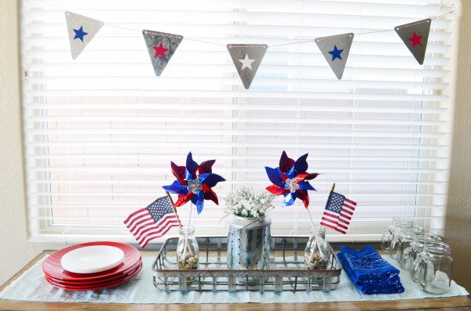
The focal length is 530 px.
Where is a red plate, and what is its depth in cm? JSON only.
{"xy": [95, 286], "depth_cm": 142.2}
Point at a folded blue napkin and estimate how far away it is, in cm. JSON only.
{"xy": [370, 271], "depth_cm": 146.0}
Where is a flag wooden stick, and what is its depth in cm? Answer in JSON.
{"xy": [179, 221], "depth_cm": 149.6}
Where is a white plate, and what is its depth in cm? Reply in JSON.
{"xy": [92, 258], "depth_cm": 152.2}
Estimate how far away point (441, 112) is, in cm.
171.7
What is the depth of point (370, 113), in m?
1.765
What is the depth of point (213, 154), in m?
1.712
